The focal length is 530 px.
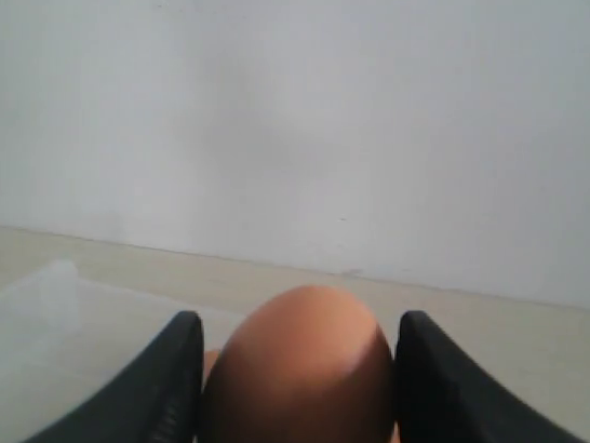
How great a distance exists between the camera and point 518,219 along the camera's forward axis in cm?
48.8

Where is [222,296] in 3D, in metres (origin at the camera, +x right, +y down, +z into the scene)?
(-0.075, 0.077, 0.553)

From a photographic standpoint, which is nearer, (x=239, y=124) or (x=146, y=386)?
(x=146, y=386)

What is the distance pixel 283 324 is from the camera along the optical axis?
0.105 m

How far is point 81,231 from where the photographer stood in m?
0.705

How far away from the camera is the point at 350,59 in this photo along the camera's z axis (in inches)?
19.16

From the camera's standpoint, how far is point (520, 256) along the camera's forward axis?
501mm

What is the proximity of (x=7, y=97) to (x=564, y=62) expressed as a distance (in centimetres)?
62.3

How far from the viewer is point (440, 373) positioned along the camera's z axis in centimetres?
9.1

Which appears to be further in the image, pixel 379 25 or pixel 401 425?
pixel 379 25

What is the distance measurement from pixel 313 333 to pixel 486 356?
15.21 inches

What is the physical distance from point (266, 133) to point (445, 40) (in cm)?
19.6

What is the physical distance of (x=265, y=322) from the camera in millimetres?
107

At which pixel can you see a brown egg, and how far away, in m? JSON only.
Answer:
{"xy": [298, 392], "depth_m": 0.096}

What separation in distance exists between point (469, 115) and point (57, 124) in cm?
47.9

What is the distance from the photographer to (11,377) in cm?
43.8

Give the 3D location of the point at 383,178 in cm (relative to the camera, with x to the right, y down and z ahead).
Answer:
(8.6, -4.2, 51.9)

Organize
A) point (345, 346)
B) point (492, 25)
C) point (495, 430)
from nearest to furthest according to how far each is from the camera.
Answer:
point (495, 430), point (345, 346), point (492, 25)
